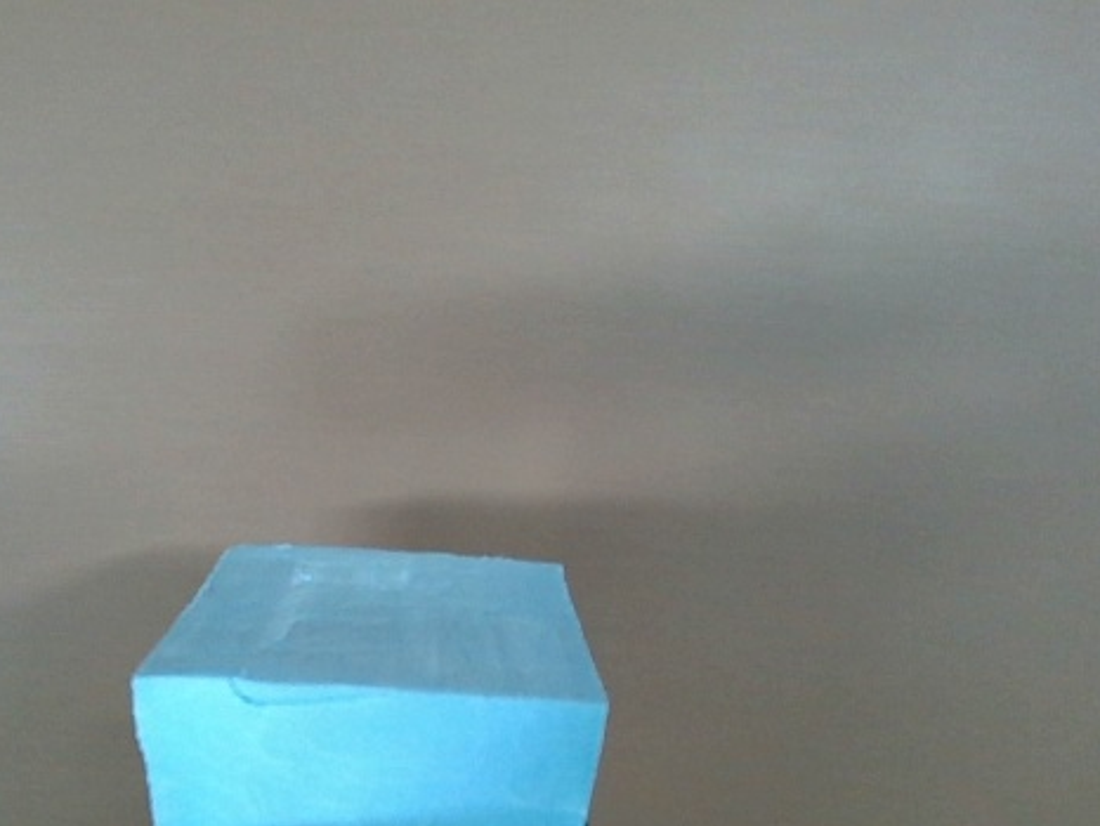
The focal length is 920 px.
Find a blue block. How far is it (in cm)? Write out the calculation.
Pixel: (371, 725)
Edge pixels: (152, 796), (586, 812)
Size in the image = √((586 - 152)² + (812 - 796)²) = 434 px
Real size ≈ 5.5 cm
Depth = focal length × real size / size in the image = 920 × 5.5 / 434 = 11.7 cm
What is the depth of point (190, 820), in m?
0.116
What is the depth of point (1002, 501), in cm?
24.5
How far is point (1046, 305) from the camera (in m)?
0.236
